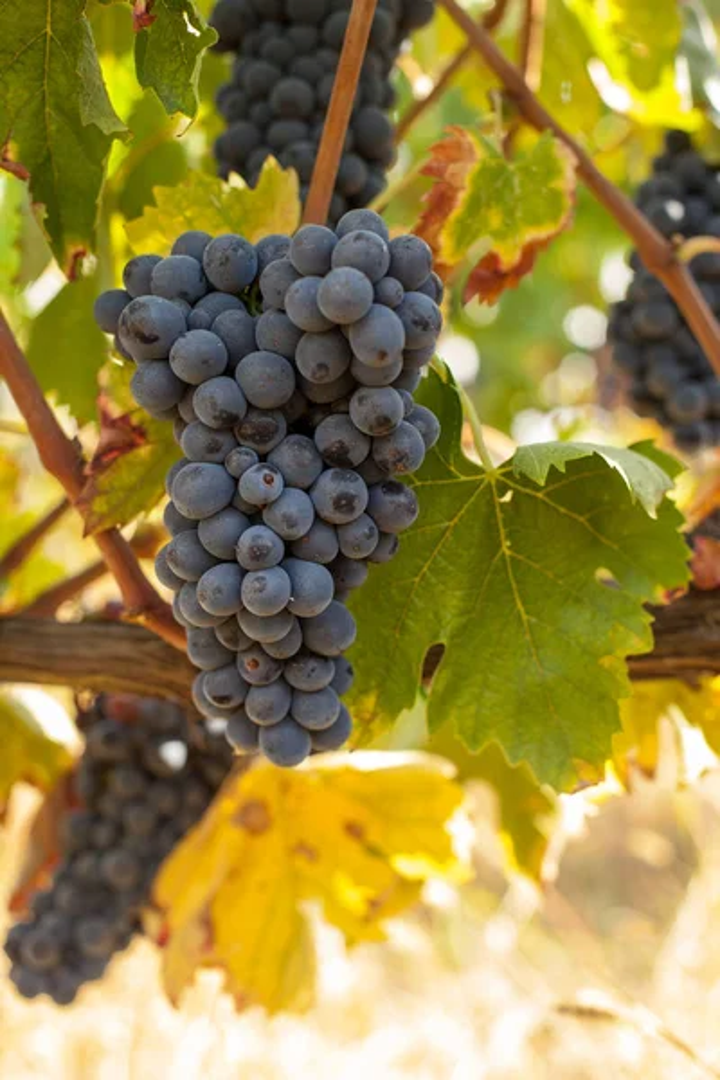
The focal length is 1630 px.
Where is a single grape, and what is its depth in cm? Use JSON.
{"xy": [150, 328], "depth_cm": 39.3}
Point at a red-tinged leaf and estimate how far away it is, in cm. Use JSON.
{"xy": [495, 207], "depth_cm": 51.8}
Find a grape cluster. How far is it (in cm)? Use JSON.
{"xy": [279, 454], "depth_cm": 39.3}
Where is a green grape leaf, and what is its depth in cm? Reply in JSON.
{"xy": [521, 596], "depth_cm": 47.6}
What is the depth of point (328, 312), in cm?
37.5
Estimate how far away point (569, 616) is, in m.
0.473
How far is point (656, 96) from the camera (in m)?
0.737
